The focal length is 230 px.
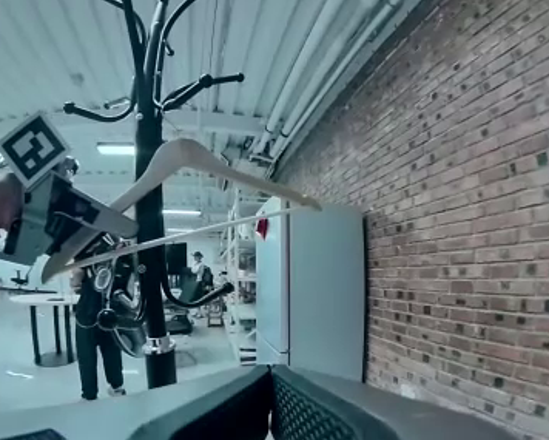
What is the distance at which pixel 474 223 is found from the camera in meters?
0.769

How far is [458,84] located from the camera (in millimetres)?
836

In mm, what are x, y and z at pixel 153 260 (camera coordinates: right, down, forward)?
(-186, 59, 329)

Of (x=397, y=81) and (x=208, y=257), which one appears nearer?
(x=397, y=81)

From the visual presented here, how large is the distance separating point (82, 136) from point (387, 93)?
11.298ft

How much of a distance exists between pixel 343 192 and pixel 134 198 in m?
1.640

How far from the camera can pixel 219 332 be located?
3.841 meters

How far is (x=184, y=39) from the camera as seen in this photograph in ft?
5.400

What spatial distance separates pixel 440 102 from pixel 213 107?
2.337 meters

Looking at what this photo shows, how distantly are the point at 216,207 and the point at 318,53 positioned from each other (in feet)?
10.000

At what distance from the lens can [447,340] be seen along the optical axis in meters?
0.786

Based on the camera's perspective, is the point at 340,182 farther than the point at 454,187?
Yes

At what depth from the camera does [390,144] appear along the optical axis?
128.1cm

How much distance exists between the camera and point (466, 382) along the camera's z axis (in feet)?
2.114

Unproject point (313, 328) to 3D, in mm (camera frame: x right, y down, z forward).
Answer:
(213, 576, 1154)

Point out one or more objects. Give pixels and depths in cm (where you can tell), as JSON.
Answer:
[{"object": "hanger", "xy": [184, 156]}, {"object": "rack", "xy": [147, 152], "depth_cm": 35.2}]

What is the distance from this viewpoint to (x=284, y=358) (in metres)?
1.071

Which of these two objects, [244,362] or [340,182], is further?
[244,362]
